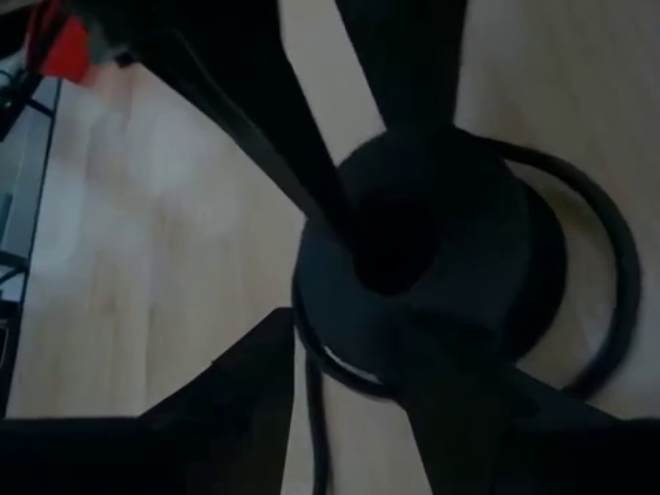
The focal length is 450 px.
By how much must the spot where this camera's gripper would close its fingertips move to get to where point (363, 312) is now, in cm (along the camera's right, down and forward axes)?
(0.5, -0.2, 1.1)

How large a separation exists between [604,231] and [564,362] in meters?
0.035

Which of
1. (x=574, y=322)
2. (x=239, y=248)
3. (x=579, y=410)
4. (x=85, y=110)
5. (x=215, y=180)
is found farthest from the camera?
(x=85, y=110)

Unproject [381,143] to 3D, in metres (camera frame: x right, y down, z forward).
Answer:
(0.015, -0.030, 0.130)

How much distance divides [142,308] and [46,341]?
0.523 feet

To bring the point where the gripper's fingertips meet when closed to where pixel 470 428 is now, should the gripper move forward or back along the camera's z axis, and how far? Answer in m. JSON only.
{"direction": "back", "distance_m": 0.040}

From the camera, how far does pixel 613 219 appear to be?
0.116 metres

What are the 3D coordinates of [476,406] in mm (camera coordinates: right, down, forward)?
(22, 24, 68)

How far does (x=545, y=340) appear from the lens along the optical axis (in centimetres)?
11.9

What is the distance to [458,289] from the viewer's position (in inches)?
4.31

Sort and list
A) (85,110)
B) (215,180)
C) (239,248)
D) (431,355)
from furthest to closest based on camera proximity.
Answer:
(85,110) → (215,180) → (239,248) → (431,355)

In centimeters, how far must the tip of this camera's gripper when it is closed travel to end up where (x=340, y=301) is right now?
1.6

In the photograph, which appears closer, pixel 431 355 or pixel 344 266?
pixel 431 355

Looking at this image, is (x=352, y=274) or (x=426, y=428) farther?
(x=352, y=274)

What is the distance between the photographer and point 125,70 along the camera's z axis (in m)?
0.387

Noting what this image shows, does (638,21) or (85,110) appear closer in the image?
(638,21)

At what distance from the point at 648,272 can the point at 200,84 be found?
111mm

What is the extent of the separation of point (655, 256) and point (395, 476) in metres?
0.092

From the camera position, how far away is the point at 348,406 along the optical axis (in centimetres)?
15.3

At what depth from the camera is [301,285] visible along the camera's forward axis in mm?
132

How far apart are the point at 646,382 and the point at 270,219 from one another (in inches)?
5.81

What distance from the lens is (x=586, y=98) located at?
12.8cm

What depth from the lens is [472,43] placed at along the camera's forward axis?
158 millimetres

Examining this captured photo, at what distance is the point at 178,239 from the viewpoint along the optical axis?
0.255 metres

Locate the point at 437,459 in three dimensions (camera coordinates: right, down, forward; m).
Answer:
(0.019, 0.039, 0.082)

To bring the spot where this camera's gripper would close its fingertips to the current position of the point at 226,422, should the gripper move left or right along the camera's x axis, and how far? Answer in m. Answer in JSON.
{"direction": "left", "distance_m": 0.017}

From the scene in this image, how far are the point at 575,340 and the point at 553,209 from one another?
0.036 metres
